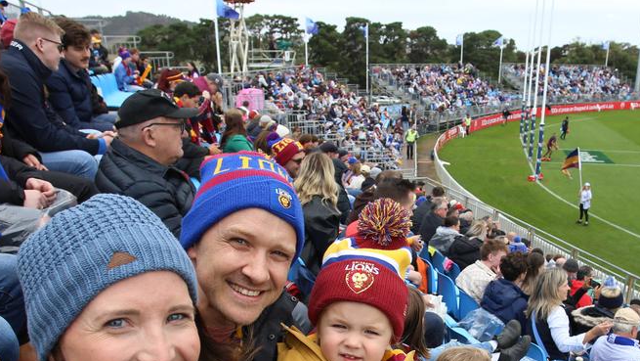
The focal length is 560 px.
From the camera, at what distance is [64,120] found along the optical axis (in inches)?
248

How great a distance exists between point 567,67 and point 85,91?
253 feet

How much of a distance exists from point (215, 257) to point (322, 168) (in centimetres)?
327

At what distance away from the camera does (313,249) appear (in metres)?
4.36

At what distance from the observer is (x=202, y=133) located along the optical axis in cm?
936

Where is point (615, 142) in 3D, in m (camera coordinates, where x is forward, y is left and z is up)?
(36.85, -20.47, 2.71)

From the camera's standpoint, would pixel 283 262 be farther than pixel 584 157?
No

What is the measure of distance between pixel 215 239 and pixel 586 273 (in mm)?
10518

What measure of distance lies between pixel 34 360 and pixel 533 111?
33.9 metres

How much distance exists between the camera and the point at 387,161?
28253 mm

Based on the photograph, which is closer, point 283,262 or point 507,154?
point 283,262

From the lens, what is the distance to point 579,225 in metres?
20.0

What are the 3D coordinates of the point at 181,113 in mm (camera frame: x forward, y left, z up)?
(4033, 914, 436)

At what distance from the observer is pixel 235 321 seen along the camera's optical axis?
7.03ft

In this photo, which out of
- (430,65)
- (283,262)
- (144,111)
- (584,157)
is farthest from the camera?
(430,65)

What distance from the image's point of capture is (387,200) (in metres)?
3.16

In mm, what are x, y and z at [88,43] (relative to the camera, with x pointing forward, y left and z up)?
(6781, 2498, 1474)

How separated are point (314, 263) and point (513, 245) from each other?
24.6 feet

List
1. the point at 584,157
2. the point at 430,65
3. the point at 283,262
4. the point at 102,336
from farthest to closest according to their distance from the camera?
the point at 430,65
the point at 584,157
the point at 283,262
the point at 102,336

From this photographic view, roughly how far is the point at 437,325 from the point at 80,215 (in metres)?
3.38

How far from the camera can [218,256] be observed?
85.6 inches

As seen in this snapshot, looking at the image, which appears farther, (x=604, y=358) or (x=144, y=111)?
(x=604, y=358)

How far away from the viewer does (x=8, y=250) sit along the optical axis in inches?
119
